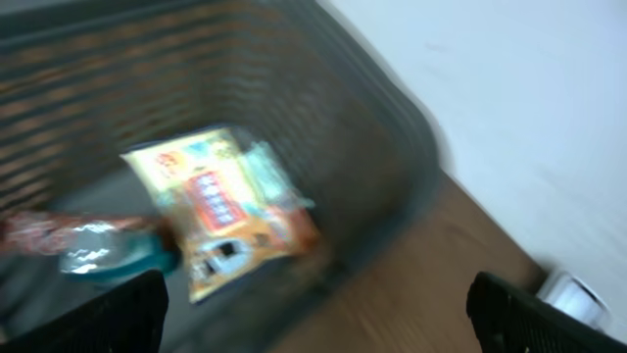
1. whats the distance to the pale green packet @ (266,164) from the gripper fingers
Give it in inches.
15.4
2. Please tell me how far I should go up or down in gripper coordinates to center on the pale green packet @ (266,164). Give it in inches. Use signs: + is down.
4.7
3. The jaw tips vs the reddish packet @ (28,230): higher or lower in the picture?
lower
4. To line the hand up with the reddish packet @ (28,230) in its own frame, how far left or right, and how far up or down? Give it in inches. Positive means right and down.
-12.6, 5.4
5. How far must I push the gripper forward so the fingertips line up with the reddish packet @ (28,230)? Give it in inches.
8.5
